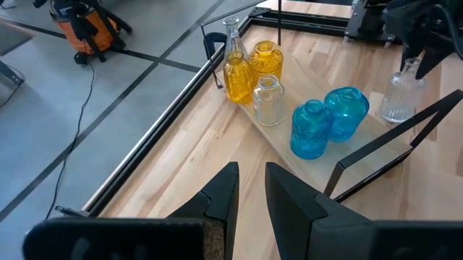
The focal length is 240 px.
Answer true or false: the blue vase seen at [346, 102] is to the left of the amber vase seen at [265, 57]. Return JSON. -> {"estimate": "false"}
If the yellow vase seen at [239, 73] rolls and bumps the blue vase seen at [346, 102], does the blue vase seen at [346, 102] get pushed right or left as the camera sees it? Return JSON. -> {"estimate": "right"}
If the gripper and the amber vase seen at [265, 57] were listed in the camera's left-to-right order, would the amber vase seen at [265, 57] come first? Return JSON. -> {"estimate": "no"}
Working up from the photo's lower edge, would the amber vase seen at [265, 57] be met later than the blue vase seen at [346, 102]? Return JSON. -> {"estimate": "yes"}
